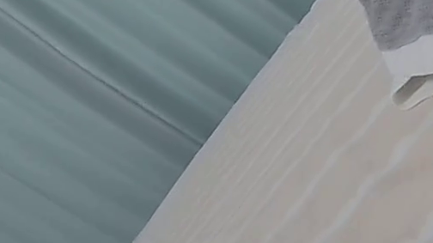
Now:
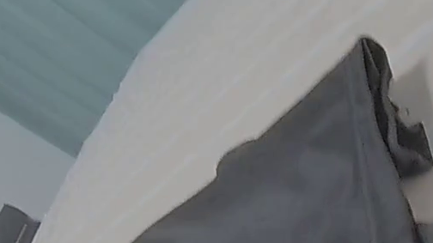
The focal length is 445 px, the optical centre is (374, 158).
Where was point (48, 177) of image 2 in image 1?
out of view
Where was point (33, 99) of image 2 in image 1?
out of view
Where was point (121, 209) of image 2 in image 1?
out of view
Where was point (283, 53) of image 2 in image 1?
out of view
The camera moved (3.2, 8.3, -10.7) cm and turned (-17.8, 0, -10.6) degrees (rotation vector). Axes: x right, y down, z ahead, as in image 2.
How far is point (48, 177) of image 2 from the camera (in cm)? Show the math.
Match in image 1: out of view, so can't triangulate
Depth ≈ 225.2 cm
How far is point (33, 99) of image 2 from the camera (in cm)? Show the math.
Match in image 1: out of view, so can't triangulate
Depth ≈ 209.7 cm
